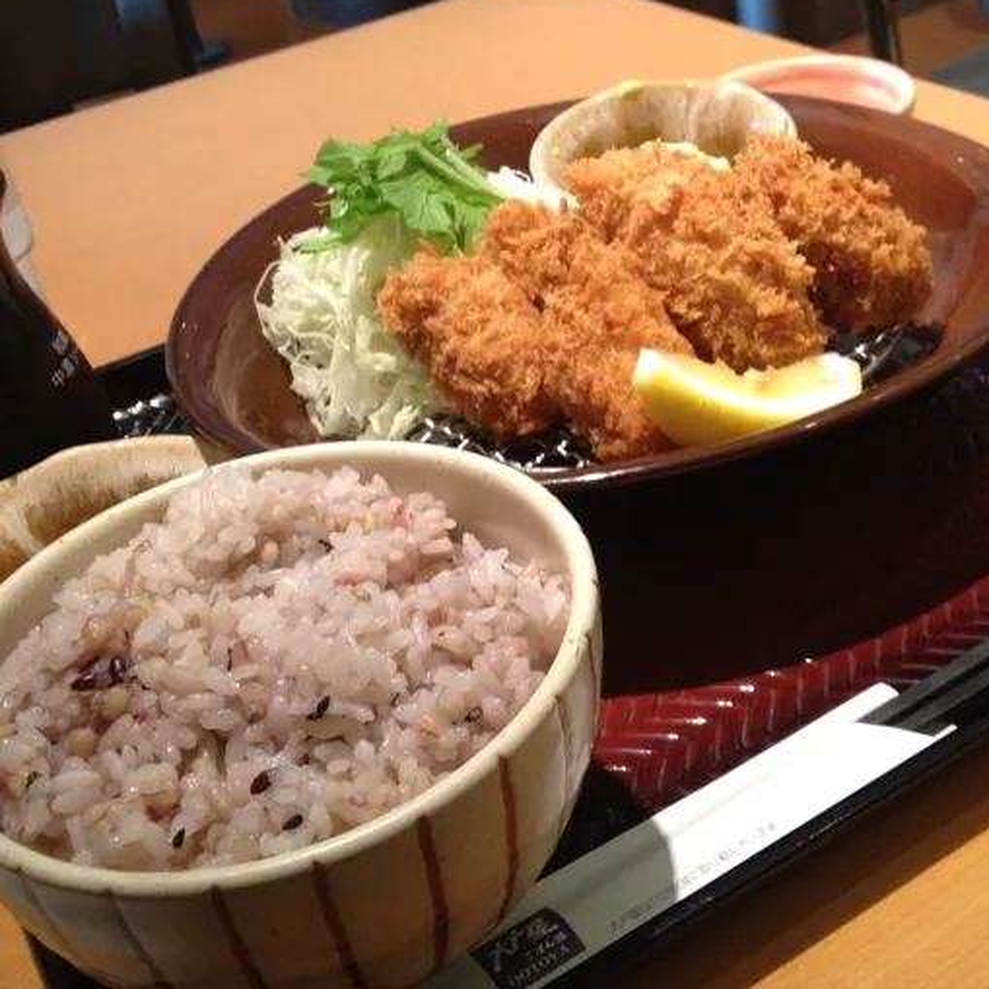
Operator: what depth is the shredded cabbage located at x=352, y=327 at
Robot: 60.6 centimetres
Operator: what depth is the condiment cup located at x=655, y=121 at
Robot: 66.7 centimetres
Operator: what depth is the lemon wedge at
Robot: 52.7 centimetres
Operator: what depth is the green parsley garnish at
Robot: 60.9 centimetres
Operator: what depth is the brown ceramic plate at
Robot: 62.5 centimetres
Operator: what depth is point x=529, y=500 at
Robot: 45.2 centimetres
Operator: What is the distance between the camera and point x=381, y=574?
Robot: 44.6 centimetres
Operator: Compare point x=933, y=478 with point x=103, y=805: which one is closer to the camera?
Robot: point x=103, y=805
